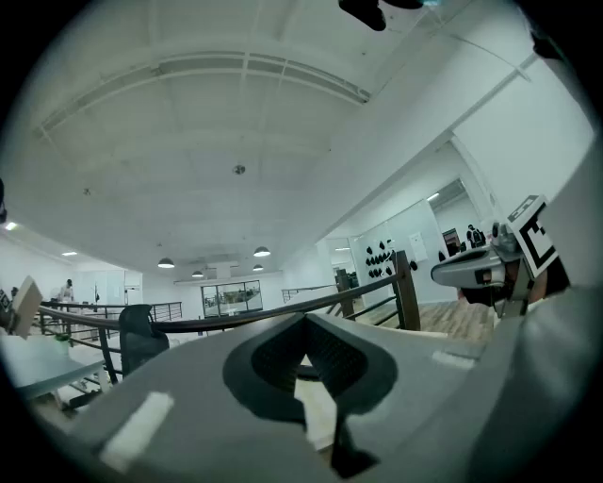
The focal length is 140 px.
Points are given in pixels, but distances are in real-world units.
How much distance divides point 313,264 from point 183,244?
4619 mm

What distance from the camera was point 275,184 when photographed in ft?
10.666

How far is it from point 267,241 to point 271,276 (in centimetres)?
209.6

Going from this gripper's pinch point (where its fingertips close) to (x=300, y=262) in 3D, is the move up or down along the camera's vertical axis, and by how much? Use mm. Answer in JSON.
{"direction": "down", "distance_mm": 651}

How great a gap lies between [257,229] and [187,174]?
2.720m

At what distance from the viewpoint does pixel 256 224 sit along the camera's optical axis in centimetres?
440.4

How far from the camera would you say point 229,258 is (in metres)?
5.705

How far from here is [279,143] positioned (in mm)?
2339

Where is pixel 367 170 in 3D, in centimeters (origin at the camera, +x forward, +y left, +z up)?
(188.3, -96.5, 109.7)

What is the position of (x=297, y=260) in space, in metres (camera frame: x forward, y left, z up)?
(5.344, 0.234, -0.662)

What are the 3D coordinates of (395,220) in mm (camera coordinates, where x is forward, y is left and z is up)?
(3440, -2489, 630)

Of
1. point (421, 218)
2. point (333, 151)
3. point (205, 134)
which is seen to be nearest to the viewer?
point (205, 134)

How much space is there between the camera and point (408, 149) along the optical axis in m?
1.280

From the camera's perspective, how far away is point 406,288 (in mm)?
1475

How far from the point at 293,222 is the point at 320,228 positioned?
5.006ft

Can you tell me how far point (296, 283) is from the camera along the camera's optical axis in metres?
5.541

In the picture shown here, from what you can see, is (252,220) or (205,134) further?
(252,220)

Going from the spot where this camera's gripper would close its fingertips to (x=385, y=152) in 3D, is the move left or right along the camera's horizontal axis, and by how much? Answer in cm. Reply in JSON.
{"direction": "right", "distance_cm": 110.4}

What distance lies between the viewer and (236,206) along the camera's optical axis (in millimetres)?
3494

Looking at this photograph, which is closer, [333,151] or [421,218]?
[333,151]

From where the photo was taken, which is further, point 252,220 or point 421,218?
point 252,220

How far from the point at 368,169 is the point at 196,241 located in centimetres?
535.5

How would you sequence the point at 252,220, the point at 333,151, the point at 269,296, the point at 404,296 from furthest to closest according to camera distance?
the point at 269,296 > the point at 252,220 > the point at 333,151 > the point at 404,296

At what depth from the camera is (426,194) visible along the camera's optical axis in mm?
2540

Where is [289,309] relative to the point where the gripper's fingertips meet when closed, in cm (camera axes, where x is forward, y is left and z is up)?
(83.4, 10.4, -41.5)

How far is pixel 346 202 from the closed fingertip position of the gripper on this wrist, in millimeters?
2494

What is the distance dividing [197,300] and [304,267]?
4.906 m
